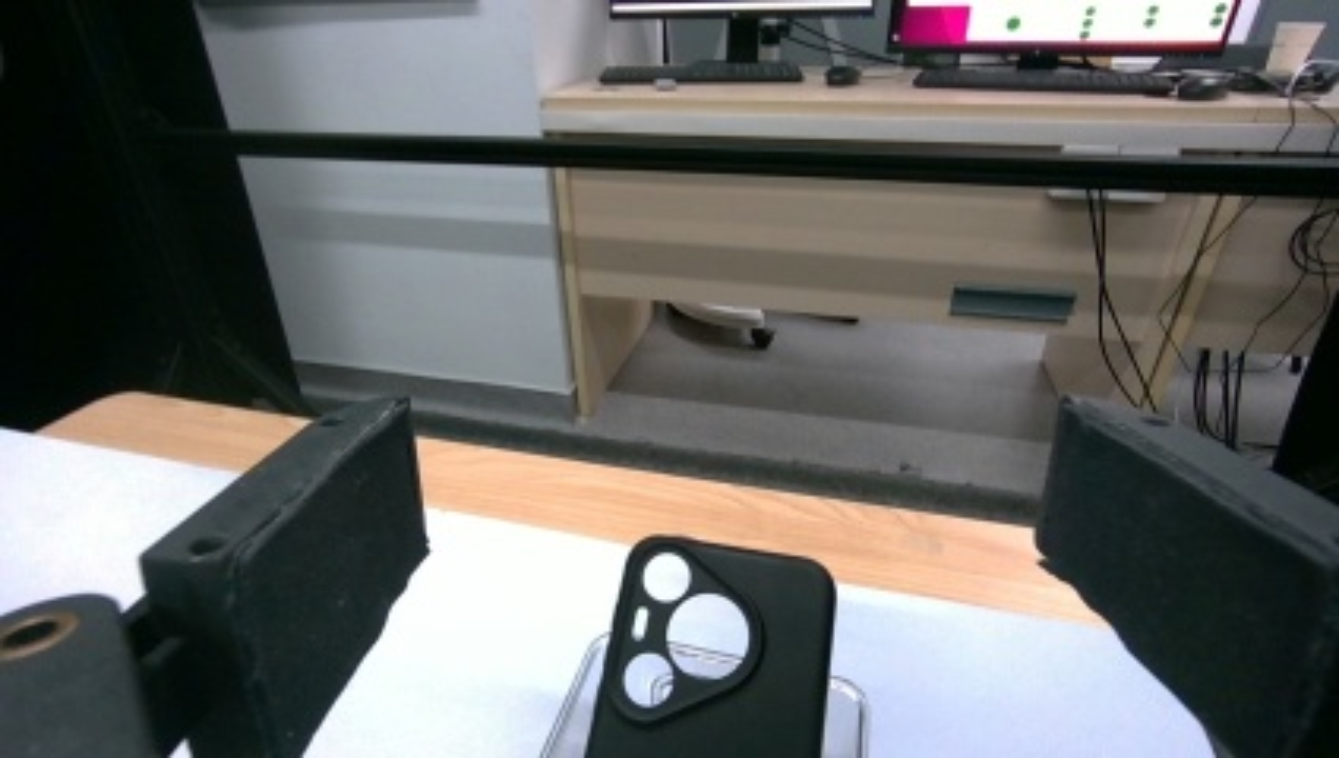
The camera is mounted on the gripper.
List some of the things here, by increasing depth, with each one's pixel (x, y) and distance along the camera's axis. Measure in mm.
1. black phone case: [775, 705]; 226 mm
2. wooden desk: [983, 563]; 409 mm
3. black computer mouse: [1198, 86]; 1107 mm
4. wooden desk: [1185, 266]; 1189 mm
5. black keyboard: [1012, 80]; 1267 mm
6. black keyboard: [702, 71]; 1499 mm
7. office chair: [724, 317]; 1953 mm

